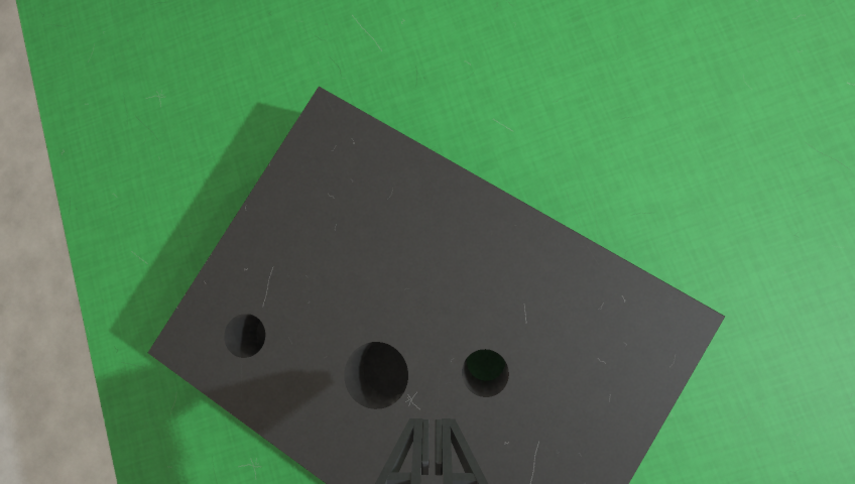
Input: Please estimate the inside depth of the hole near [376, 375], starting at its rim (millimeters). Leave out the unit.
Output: 35
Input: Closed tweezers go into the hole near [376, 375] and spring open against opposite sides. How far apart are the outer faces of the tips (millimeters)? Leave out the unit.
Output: 29
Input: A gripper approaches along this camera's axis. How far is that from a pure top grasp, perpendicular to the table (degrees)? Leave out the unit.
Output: 10
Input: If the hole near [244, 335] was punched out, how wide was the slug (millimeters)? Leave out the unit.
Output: 20
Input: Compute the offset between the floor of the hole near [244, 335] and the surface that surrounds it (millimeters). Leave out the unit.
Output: 33
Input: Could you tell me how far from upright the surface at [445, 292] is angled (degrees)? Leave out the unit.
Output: 90
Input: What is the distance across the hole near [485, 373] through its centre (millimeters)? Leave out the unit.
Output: 20
